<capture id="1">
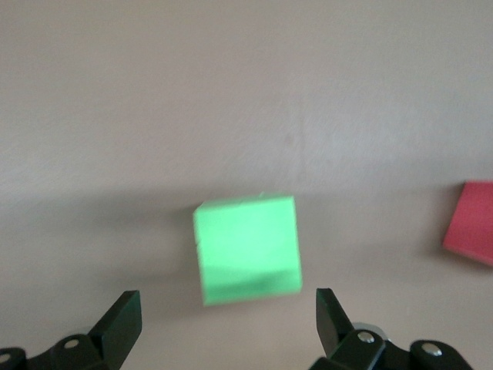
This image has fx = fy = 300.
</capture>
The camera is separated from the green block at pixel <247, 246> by 7.2 inches.
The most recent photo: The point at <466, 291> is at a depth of 10.0 inches.
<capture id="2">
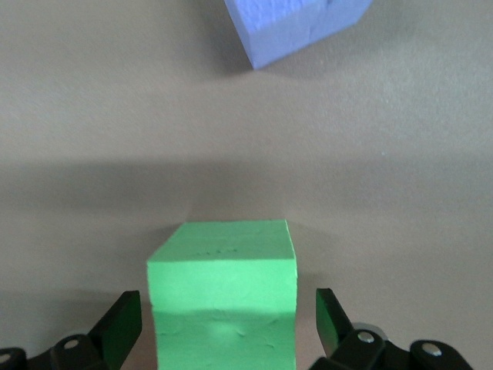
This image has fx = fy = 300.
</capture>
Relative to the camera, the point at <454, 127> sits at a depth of 6.4 inches.
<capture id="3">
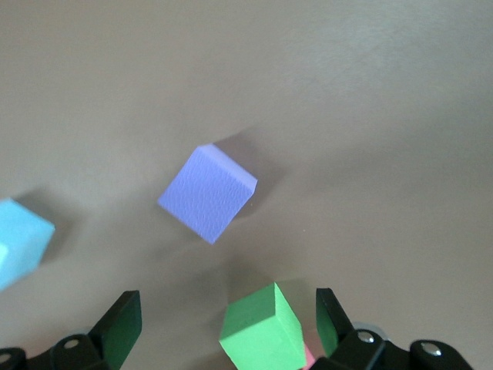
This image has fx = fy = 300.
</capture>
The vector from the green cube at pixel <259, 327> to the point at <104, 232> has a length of 7.7 inches.
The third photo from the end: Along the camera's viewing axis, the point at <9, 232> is 9.2 inches out.
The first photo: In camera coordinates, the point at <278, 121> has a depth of 9.5 inches.
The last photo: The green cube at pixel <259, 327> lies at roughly 10.5 inches from the camera.
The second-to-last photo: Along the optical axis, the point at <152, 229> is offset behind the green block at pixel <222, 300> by 2.5 inches.
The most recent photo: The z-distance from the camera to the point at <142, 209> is 12.6 inches.
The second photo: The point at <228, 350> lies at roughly 4.8 inches from the camera.
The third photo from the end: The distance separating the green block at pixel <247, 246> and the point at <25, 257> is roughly 7.3 inches.
